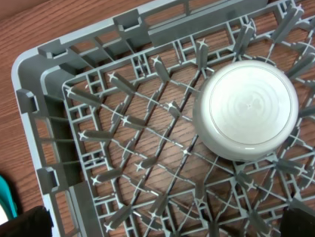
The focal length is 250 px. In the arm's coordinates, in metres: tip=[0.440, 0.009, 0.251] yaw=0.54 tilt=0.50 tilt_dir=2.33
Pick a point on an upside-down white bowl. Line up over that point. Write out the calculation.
Upside-down white bowl: pixel (247, 108)
Spot straight below the gripper: (187, 166)
Gap right in the image: about 0.064 m
Gap up in the image: about 0.066 m
Image right, in the arm's axes = (cos(yaw), sin(yaw)) = (cos(0.54), sin(0.54)) = (0.858, 0.514)
Image up, in the arm's axes = (-sin(yaw), cos(yaw)) = (-0.514, 0.858)
Move = gap right * image right + gap up * image up = 0.064 * (0.858, 0.514) + 0.066 * (-0.514, 0.858) = (0.021, 0.090) m
New position = tip + move = (0.440, 0.009) + (0.021, 0.090) = (0.461, 0.099) m
Length of the move = sqrt(0.021^2 + 0.090^2) = 0.092 m
Lined up before the move (within 0.02 m)? 0.092 >= 0.02, so no
